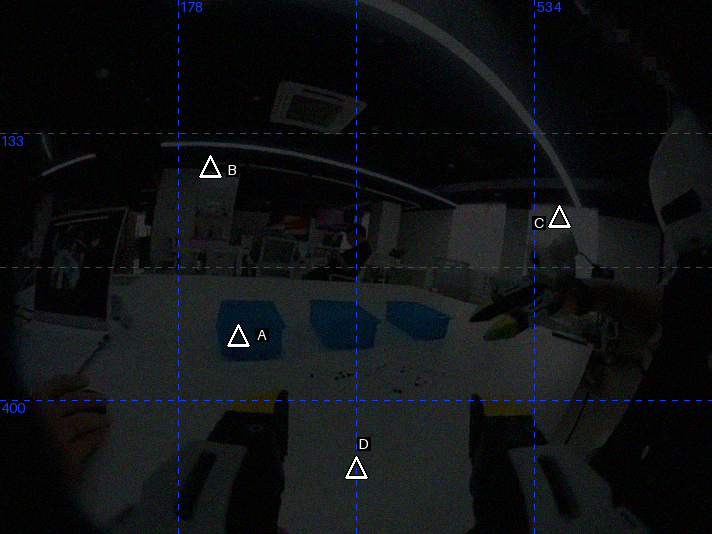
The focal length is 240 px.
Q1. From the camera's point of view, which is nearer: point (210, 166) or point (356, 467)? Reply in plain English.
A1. Closer: point (356, 467)

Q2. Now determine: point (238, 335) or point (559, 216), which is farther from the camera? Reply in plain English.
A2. My answer is point (559, 216).

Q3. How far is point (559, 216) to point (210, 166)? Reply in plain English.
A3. approx 7.12 metres

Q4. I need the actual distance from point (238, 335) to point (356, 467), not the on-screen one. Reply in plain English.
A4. approx 0.26 metres

